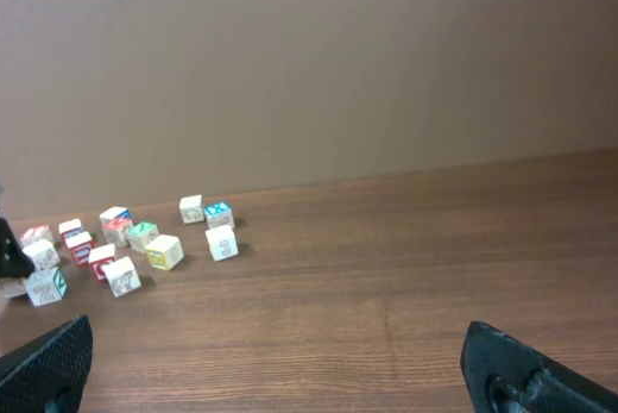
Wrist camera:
**how far do I still have to push forward to be even with the baseball cube at (165, 248)
Roughly is fine.**
32cm.

**The baseball cube at (165, 248) left of the gripper? (Y/N)**
Y.

**The outlined-A cube at (102, 257), left or right of the fingertips, and how much? Roughly is fine.**
Left 21cm.

